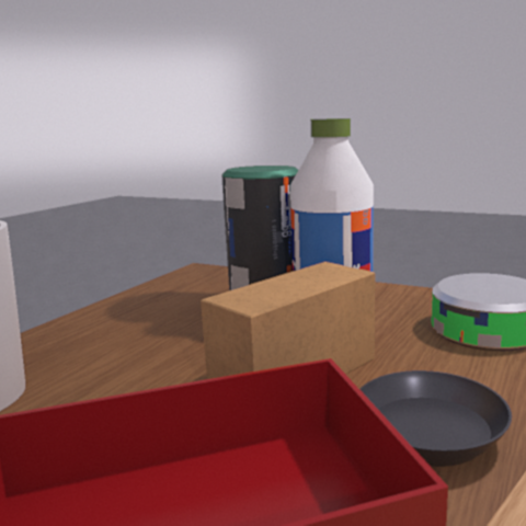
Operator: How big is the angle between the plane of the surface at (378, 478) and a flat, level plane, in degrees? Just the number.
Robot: 90
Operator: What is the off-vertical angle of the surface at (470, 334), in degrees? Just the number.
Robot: 0
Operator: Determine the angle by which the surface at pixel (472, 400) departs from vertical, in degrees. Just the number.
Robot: 36
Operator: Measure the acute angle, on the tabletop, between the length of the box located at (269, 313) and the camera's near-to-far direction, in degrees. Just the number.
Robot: 49
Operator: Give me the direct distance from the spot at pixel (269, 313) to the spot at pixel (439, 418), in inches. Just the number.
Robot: 4
